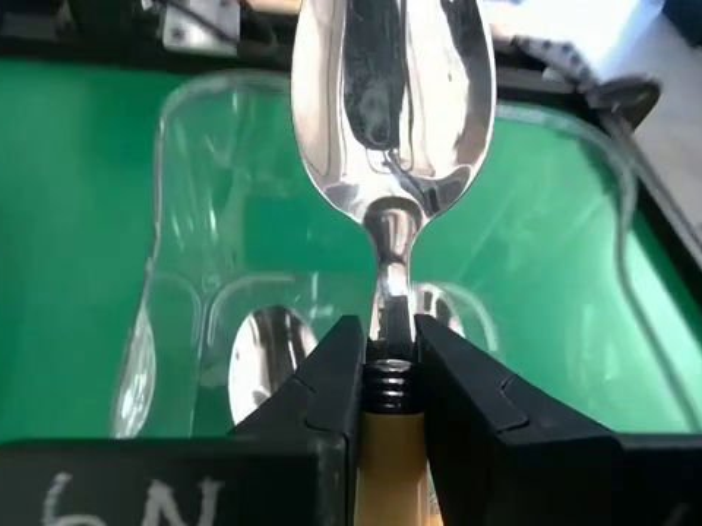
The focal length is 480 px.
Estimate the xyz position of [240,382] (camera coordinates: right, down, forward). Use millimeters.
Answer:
(-44, 48, 191)

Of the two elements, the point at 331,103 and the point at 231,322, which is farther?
the point at 231,322

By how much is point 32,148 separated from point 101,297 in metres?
0.11

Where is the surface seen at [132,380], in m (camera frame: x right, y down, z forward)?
(-0.093, 0.050, 0.202)

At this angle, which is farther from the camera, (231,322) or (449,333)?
(231,322)

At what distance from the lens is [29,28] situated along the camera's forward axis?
305mm

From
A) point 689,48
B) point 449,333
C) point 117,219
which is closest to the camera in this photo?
point 449,333

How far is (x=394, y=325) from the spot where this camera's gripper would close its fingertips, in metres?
0.01

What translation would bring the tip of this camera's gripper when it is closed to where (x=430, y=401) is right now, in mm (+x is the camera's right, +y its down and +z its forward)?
(4, 8, -21)

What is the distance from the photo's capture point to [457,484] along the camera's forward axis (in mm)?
77

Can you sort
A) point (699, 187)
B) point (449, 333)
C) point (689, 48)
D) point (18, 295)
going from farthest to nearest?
point (689, 48) → point (699, 187) → point (18, 295) → point (449, 333)

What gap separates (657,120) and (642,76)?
6.930 feet

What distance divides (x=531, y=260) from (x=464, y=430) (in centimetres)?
23.9

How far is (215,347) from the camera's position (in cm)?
21.8

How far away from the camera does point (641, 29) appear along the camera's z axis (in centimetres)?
267.6

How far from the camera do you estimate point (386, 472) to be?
0.08 meters

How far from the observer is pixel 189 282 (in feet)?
0.77

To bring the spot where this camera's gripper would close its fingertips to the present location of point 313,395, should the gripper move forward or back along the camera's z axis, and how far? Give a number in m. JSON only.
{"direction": "back", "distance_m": 0.040}

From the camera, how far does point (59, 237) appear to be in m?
0.24

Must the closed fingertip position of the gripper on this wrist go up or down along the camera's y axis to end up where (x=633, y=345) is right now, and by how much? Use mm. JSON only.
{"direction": "down", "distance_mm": 29}

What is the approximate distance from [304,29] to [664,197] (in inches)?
13.22

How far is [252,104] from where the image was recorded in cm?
32.9

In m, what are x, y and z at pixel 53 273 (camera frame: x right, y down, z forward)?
(-0.141, 0.005, 0.224)

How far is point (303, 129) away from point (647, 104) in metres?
0.40

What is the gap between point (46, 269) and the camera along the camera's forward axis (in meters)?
0.23

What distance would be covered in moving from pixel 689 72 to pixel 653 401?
2.94 meters
